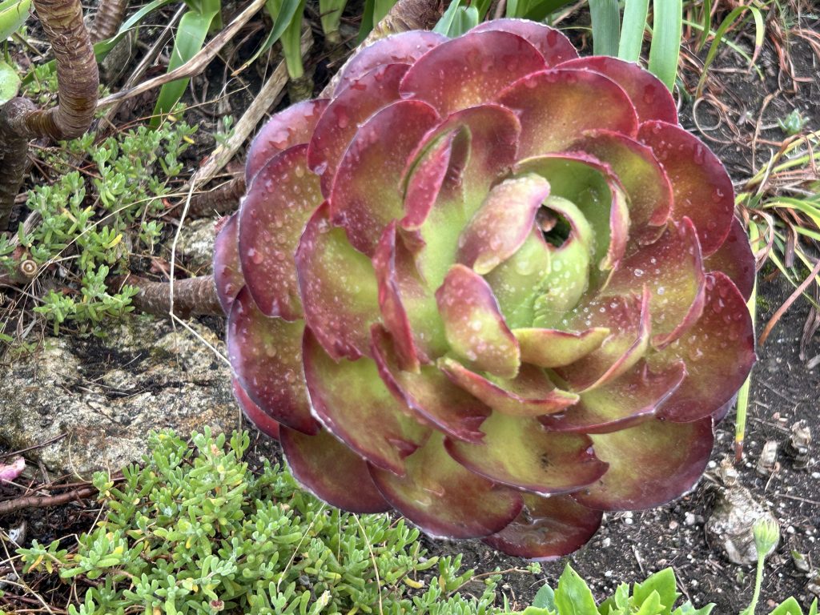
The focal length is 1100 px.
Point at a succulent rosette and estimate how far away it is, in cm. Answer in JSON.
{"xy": [489, 291], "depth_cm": 44.4}
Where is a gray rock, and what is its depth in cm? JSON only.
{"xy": [737, 524], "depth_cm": 70.0}
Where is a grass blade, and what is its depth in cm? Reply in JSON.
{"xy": [179, 58], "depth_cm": 71.6}
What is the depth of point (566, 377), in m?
0.48
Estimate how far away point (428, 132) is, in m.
0.46
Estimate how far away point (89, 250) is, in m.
0.67
